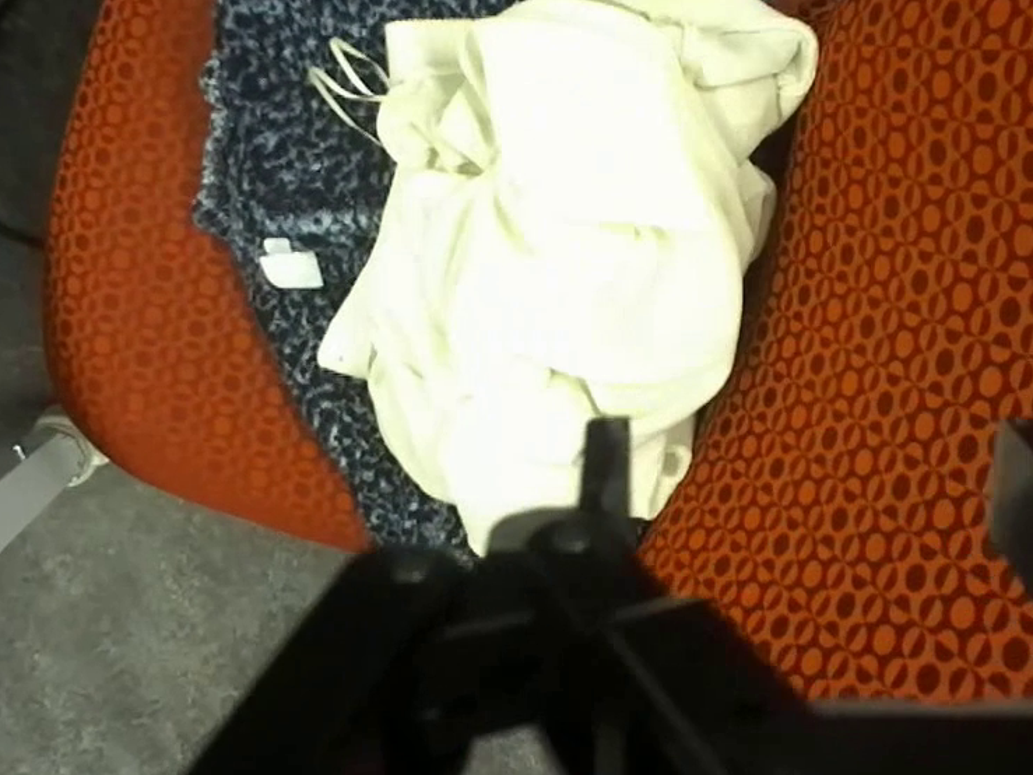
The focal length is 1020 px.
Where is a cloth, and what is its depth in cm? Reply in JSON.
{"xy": [579, 112], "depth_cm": 50.3}
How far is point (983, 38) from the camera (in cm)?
42.7
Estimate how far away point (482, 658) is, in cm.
11.5
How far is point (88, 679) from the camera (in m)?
1.299
